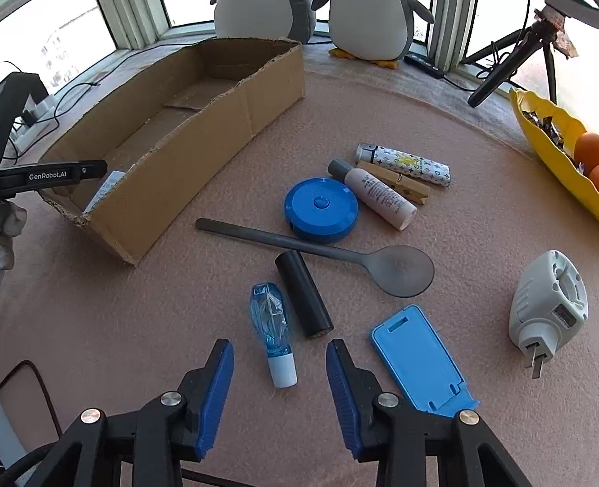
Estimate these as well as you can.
sensor-to-grey spoon near [322, 250] distance - 17.2 centimetres
depth difference (the pink bottle near [377, 193] farther than the black cylinder near [302, 295]) - 3.2 centimetres
depth of the blue round case near [320, 207] - 18.0 centimetres
